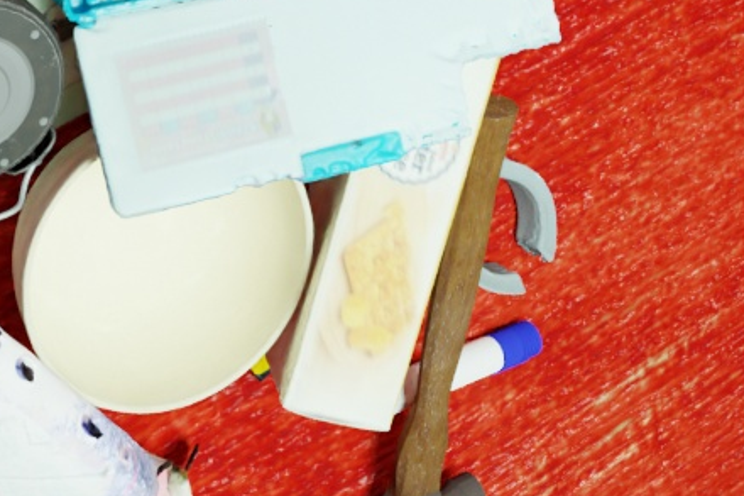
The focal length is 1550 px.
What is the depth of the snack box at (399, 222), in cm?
78.9
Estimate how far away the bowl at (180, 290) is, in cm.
75.5
